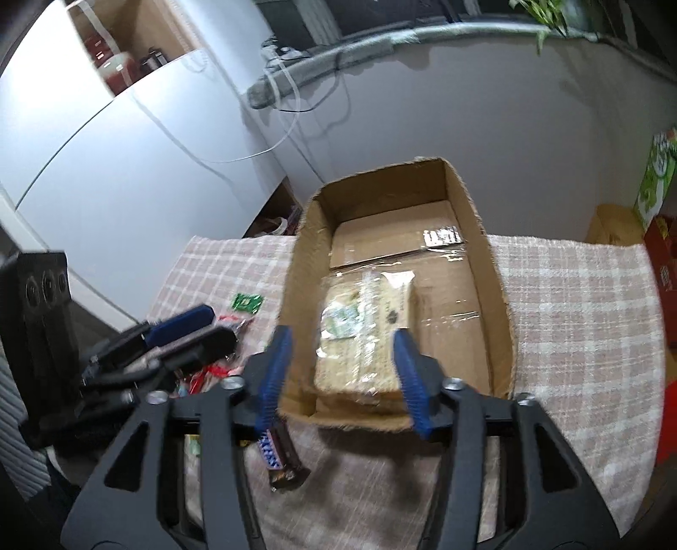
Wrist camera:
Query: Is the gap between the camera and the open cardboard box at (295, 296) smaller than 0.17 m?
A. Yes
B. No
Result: B
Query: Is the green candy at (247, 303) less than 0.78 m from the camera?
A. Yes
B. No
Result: A
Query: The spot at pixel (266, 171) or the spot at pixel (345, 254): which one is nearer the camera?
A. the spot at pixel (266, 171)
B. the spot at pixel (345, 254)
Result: B
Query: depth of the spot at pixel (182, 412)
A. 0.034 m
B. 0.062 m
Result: B
